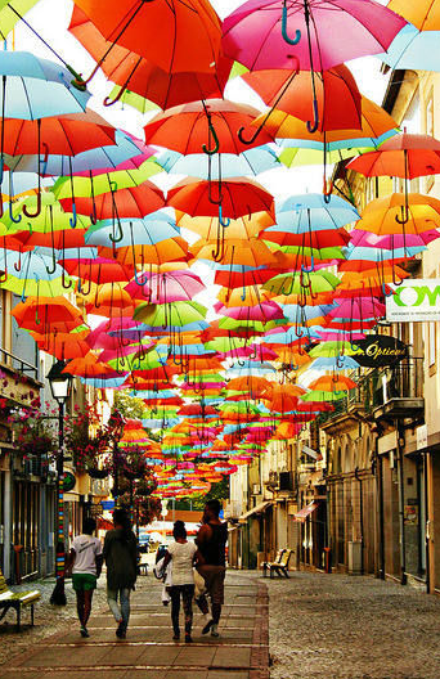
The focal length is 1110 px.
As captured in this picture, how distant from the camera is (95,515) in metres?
57.1

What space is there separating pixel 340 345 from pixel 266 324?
7059 mm

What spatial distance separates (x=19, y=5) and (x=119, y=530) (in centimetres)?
779

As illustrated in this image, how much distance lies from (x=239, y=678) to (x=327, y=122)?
19.0 feet

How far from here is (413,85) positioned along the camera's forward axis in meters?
29.8

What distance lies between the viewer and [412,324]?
31.1 m

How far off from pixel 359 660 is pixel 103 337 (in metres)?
12.1

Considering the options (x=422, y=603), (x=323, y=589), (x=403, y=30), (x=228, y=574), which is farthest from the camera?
(x=228, y=574)

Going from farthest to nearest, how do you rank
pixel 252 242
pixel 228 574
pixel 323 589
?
pixel 228 574 → pixel 323 589 → pixel 252 242

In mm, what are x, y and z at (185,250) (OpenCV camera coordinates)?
(-537, -1408, 17473)

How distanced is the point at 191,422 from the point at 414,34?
41.1 metres

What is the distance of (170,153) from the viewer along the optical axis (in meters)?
14.2

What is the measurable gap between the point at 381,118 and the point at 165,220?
5348 mm

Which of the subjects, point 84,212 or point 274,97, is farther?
point 84,212

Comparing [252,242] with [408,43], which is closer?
[408,43]

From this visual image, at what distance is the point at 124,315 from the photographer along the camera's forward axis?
22.7 m

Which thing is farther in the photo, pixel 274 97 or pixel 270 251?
pixel 270 251

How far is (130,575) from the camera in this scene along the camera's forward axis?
14.9 metres

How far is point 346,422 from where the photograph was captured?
4418 cm

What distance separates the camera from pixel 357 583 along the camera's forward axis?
3285 centimetres

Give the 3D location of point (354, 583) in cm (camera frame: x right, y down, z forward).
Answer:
(397, 719, 3295)

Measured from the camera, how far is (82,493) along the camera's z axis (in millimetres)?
51896

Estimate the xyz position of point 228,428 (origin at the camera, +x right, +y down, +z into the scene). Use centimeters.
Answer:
(39, 417, 5197)
